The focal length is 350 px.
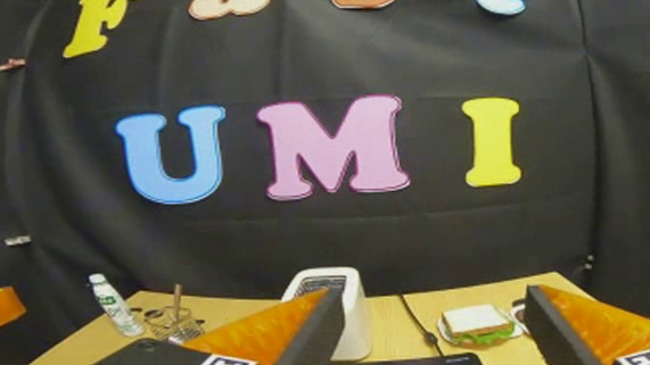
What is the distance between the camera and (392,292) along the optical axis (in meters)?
0.866

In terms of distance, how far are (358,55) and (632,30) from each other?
2.500 feet

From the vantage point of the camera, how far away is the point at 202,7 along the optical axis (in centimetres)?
82.4

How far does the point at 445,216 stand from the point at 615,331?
78.5 cm

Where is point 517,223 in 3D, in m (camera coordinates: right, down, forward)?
(0.502, 0.129, 0.808)

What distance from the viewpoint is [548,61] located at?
74.4 cm

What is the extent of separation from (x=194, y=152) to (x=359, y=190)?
462 mm

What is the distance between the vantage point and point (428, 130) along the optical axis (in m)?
0.799

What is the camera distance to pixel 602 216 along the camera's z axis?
751 millimetres

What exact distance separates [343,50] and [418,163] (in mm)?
370

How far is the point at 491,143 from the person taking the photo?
0.790 meters

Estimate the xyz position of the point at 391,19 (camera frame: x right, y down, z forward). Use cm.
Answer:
(14.0, -46.9, 77.6)

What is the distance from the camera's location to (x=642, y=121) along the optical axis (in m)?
0.583

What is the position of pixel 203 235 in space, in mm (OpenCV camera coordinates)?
(-353, 164, 902)

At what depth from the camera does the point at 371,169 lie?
82.3 centimetres

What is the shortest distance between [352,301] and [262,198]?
0.413 m

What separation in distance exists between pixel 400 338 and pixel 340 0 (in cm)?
91.2

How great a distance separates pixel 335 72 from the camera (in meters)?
0.803
